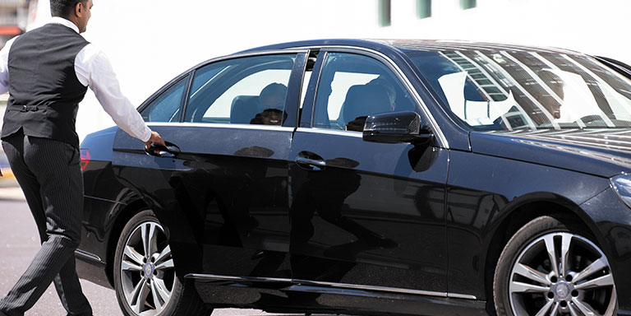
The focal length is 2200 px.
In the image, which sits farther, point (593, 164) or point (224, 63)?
point (224, 63)

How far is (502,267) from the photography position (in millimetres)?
8898

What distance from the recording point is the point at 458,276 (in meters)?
9.30

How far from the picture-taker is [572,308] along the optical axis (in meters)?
8.44

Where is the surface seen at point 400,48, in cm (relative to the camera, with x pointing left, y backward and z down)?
(-42, -1078, -53)

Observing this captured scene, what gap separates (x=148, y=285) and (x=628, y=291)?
15.9ft

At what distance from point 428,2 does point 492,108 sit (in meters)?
30.2

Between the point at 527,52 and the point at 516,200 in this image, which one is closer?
the point at 516,200

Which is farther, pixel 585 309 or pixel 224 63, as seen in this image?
pixel 224 63

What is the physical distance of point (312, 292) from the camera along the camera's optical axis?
34.5 feet

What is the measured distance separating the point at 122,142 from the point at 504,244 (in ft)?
14.1

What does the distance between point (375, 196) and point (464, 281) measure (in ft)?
2.72

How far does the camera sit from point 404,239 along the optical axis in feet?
31.7

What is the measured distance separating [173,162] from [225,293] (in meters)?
0.88

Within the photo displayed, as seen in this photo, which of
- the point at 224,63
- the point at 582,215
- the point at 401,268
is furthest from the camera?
the point at 224,63

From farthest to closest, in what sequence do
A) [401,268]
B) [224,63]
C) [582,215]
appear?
[224,63], [401,268], [582,215]

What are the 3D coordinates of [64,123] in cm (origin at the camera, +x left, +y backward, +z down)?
(121, -1060, -16)

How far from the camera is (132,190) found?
12492 mm

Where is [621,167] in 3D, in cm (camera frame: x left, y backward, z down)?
(-114, -818, 4)

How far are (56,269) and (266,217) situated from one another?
1.10 meters

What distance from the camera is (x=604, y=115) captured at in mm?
10469

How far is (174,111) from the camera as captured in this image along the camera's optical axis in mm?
12812

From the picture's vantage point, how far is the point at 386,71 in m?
10.7
